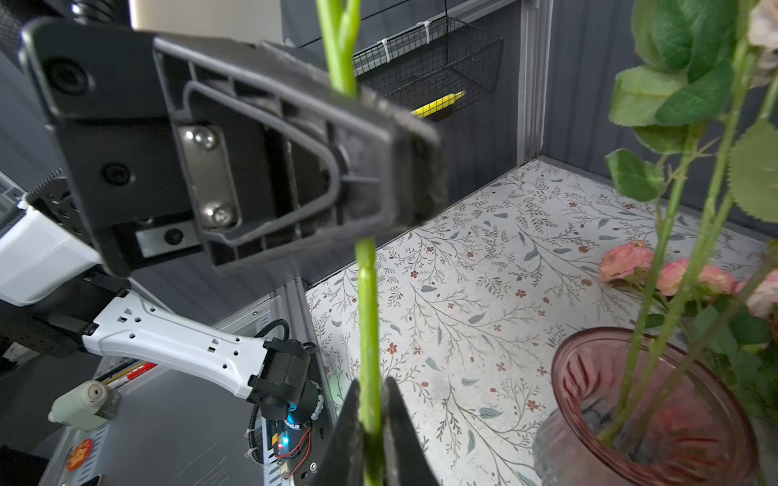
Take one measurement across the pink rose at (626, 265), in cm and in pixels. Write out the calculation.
Real size: about 5.4 cm
Edge pixels: (626, 278), (627, 243)
Size in pixels = sqrt((627 - 626)^2 + (278 - 243)^2) = 35 px
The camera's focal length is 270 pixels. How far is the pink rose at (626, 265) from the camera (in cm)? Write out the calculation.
Distance = focal length * real size / size in pixels = 270 * 5.4 / 35 = 41.7 cm
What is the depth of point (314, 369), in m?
0.511
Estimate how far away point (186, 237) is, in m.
0.100
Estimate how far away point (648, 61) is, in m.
0.163
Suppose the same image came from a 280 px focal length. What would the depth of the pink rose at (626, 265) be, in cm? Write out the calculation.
Distance = focal length * real size / size in pixels = 280 * 5.4 / 35 = 43.2 cm
